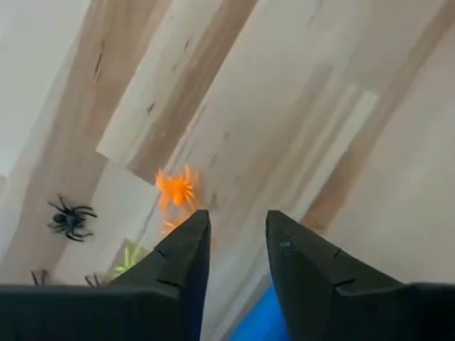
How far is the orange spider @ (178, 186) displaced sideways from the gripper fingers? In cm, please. left by 3 centimetres
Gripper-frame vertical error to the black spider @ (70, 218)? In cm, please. down by 4 centimetres
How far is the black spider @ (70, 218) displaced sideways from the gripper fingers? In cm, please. left by 10 centimetres
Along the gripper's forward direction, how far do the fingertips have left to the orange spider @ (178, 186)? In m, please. 0.08 metres
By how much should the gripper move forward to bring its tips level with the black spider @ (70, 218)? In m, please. 0.08 metres
